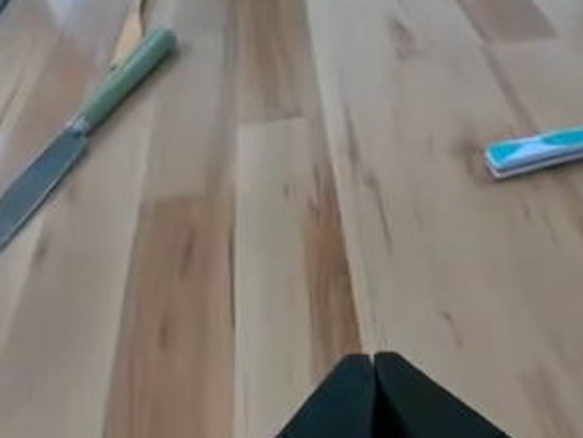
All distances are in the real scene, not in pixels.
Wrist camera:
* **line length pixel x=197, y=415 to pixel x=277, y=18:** 273 mm
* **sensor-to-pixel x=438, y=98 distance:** 312 mm
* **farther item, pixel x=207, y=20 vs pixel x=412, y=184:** pixel x=207, y=20
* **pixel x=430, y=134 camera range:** 292 mm
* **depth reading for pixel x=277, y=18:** 402 mm
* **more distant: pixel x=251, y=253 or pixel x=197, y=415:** pixel x=251, y=253
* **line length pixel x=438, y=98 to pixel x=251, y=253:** 127 mm
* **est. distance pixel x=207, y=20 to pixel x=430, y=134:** 187 mm
